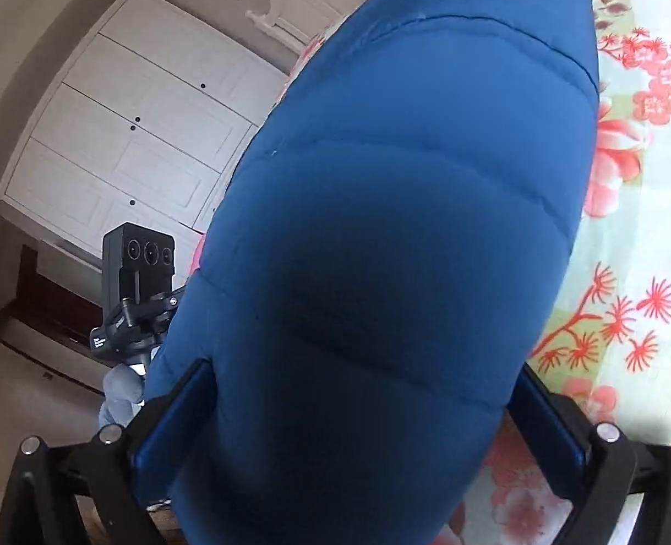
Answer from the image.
**If I drew a straight line from pixel [140, 203] to pixel [619, 304], how long would it be? Give it in feet. Leave out the unit.**
7

**If I drew a straight line from pixel [101, 116] to pixel [379, 434], how long would it be? Give it in feet. Leave out the unit.**
8

**If I drew a straight line from pixel [176, 118] to pixel [118, 22], how long would it be? Give it in feet. Leave out the unit.**
3

**What's the distance to pixel [231, 148] from the camera position? Give it in feet. Leave out the unit.**
7

**please estimate depth for pixel [176, 118]
Give it in feet. Leave out the unit.**
6

**How much farther from the camera is pixel [118, 22] than pixel [619, 304]? Give it in feet. Leave out the unit.**
4

**Are the camera and pixel [140, 203] separated by more than 3 feet? Return a boolean.**
true

